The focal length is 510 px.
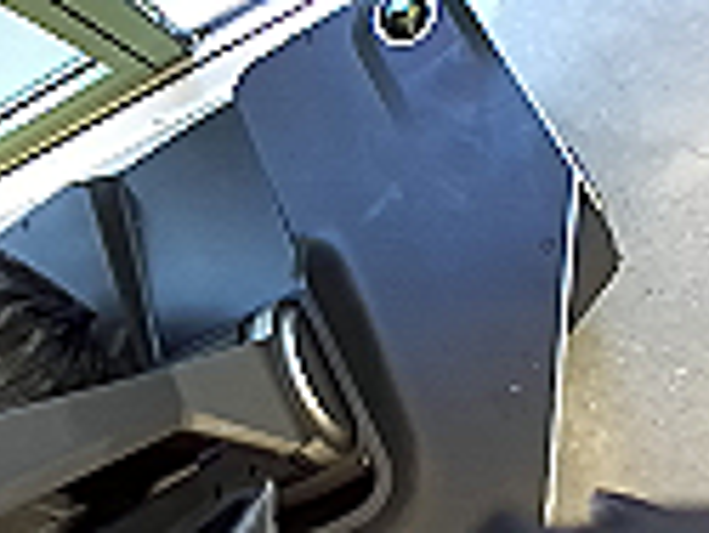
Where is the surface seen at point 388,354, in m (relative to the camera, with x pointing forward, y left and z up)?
(0.400, -0.027, -0.069)

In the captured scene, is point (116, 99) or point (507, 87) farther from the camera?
point (116, 99)

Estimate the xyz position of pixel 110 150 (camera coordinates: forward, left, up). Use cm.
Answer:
(85.3, 40.4, 19.3)

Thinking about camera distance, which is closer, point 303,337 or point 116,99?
point 303,337

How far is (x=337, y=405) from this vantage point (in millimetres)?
355

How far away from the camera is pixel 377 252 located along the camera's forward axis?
420 mm

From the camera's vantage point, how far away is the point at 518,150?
1.307 feet

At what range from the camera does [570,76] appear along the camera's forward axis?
0.659 metres

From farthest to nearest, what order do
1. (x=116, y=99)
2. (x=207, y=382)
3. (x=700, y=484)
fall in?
1. (x=116, y=99)
2. (x=700, y=484)
3. (x=207, y=382)

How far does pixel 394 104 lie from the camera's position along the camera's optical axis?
43.6 cm

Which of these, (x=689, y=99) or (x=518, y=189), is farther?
(x=689, y=99)

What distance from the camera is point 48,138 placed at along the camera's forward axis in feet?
2.872

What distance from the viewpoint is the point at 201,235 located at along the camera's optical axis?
46.4cm

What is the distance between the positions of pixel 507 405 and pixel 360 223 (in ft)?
0.601

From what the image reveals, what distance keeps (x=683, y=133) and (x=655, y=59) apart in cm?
10.0

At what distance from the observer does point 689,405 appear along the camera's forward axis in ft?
1.974

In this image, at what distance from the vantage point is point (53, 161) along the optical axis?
0.891 m

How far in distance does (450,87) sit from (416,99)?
29 millimetres

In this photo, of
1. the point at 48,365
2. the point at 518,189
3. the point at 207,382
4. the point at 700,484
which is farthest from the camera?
the point at 700,484

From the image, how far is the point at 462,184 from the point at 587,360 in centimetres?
35.6

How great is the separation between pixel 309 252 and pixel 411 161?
4.50 inches

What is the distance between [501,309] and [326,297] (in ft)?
0.457

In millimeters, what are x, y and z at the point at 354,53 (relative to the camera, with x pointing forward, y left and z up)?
(453, 0, 189)
